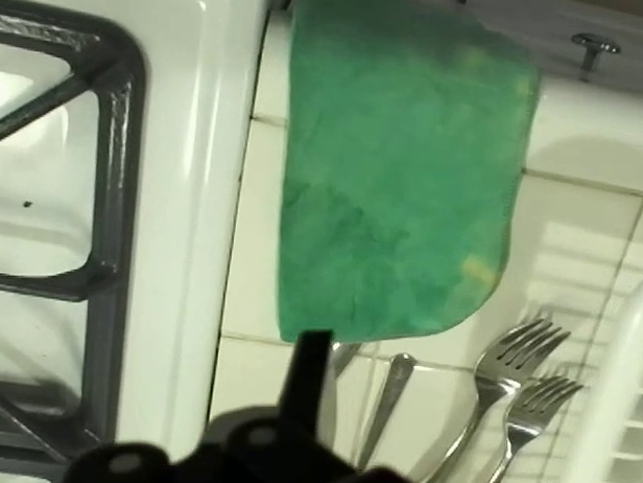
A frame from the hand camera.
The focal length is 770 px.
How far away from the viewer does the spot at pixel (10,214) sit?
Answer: 40.5 cm.
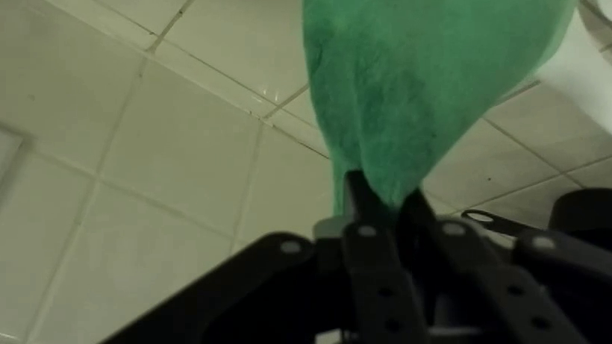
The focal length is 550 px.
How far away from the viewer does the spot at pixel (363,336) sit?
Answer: 8.8 cm.
